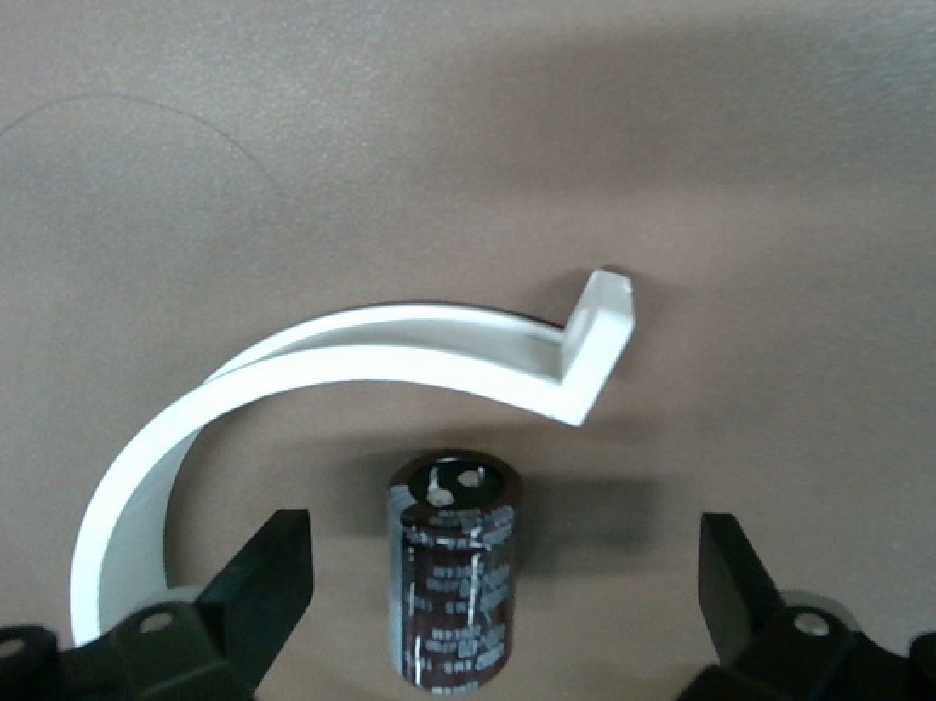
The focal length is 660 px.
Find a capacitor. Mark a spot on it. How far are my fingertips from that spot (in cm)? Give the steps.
Where the fingertips would meet: at (505, 549), depth ≈ 16.4 cm
Capacitor: at (451, 501), depth ≈ 14.2 cm
Forward = object depth - fingertip depth = 14.2 - 16.4 = -2.2 cm
Right of the fingertips ≈ -1.0 cm
Down from the fingertips ≈ -1.9 cm
Total distance = √(forward² + right² + down²) = √((-2.2)² + (-1.0)² + (-1.9)²) = 3.1 cm
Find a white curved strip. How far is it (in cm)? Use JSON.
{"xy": [538, 368], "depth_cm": 13.1}
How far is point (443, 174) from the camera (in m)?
0.14
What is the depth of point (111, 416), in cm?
16.2
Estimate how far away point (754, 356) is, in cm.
15.1
